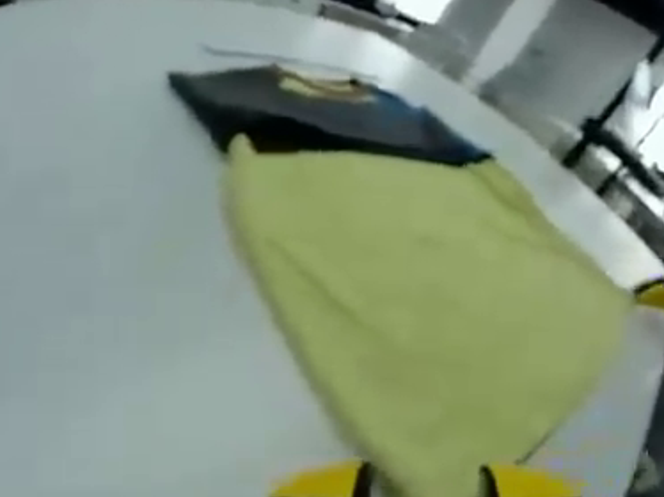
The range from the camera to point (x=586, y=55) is 350.2 cm.
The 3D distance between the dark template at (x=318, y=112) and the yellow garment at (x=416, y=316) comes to 23.3 cm.
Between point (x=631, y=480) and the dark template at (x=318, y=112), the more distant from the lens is the dark template at (x=318, y=112).
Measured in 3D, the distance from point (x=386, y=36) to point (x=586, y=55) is 295.1 cm.
